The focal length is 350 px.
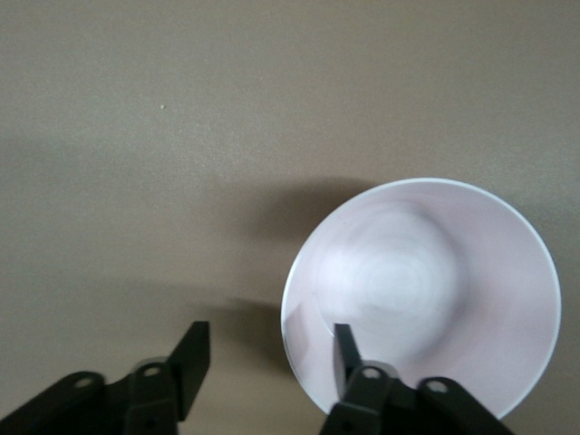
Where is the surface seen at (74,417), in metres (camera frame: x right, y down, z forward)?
(-0.061, 0.055, 0.097)

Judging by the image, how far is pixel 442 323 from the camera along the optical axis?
194mm

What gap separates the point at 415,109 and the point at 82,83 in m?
0.176

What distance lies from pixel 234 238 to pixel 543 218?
171mm

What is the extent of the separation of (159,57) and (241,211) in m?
0.091

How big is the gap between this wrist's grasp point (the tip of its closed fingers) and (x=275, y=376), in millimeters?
45

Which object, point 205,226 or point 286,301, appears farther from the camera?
point 205,226

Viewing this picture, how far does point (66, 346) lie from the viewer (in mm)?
199

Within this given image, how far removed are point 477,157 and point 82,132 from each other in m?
0.212

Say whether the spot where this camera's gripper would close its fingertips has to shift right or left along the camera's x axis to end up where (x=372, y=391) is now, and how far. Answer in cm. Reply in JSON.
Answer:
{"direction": "right", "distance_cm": 3.5}

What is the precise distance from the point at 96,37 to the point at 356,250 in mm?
175

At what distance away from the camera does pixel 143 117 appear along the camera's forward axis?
0.185m

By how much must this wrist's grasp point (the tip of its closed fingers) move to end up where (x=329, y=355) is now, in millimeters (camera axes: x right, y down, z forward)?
(29, 5, 12)

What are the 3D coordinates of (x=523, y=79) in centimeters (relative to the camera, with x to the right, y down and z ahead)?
(12.1, -7.5, 18.3)

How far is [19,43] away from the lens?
0.181 meters

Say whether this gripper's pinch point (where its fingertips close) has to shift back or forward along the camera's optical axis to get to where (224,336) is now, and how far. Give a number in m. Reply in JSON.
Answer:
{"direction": "forward", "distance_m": 0.034}

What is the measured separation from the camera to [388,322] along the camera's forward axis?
190 mm

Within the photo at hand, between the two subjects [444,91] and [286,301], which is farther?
[444,91]

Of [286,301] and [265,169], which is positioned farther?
[265,169]

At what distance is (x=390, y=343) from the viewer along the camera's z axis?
0.192m

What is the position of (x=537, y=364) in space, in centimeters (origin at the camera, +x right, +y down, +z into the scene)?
(11.0, 6.4, 15.7)

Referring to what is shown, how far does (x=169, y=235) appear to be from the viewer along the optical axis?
0.629ft

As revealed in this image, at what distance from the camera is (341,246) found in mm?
185

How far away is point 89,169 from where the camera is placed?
0.188 meters

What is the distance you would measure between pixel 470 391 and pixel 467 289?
5.0cm
